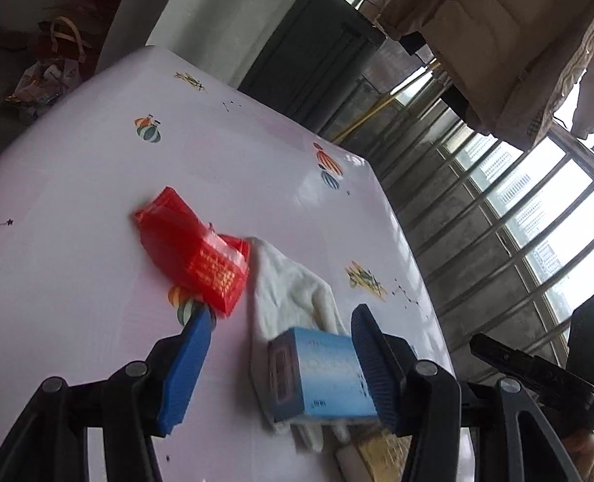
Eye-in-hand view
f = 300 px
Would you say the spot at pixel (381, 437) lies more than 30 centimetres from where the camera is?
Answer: no
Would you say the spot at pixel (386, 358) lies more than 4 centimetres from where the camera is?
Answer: yes
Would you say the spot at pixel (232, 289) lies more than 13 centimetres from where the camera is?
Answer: yes
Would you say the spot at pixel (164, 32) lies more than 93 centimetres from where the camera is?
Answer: no
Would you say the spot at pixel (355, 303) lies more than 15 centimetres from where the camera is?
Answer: yes
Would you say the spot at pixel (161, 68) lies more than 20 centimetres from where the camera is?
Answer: yes
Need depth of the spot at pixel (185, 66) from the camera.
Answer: The camera is separated from the spot at pixel (185, 66) by 48.2 centimetres.
